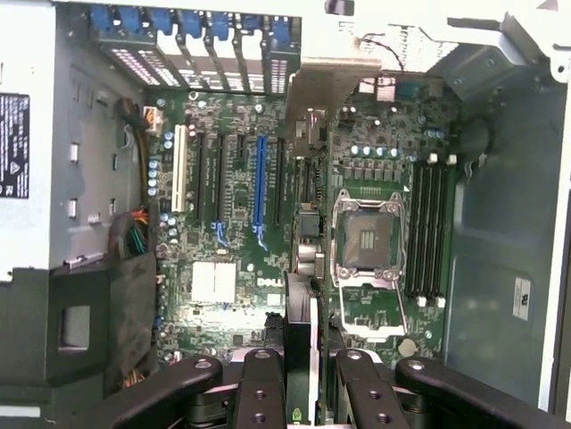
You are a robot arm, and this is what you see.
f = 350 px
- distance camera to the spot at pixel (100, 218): 28.3 cm
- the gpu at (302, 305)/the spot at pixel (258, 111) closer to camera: the gpu at (302, 305)
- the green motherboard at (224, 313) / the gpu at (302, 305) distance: 25.8 cm
